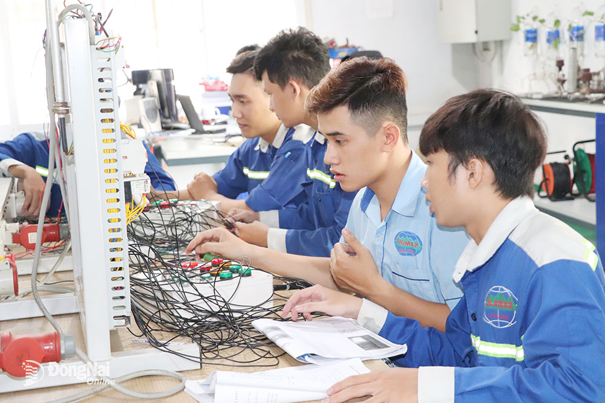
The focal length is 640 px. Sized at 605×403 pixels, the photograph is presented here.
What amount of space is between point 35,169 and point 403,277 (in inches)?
61.8

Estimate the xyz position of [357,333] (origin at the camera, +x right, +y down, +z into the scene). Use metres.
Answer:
(0.11, 0.27, 1.32)

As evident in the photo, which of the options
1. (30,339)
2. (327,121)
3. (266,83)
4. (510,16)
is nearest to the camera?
(30,339)

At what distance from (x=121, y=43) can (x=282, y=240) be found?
3.75 feet

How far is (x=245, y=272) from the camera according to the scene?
4.89ft

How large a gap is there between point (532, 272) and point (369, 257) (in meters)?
0.50

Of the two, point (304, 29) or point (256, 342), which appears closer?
point (256, 342)

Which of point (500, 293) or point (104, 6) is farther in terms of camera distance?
point (104, 6)

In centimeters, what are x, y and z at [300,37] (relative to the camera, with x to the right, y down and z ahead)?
(-1, -63, 247)

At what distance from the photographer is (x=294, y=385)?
3.55ft

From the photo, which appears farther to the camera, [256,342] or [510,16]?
[510,16]

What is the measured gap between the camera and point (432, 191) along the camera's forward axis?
128 centimetres

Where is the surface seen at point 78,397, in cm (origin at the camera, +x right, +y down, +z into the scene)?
(-39, 34, 111)

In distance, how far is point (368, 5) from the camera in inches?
222

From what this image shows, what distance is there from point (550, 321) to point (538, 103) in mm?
3253

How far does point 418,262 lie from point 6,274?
942mm

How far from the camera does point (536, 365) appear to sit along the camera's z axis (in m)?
1.05

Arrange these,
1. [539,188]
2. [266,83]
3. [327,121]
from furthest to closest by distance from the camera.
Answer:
[539,188], [266,83], [327,121]

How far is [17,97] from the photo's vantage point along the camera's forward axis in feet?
17.9

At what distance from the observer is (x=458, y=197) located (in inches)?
49.4

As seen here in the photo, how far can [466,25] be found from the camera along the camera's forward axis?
16.7 ft

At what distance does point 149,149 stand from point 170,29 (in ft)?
9.63

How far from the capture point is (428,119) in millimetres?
1343
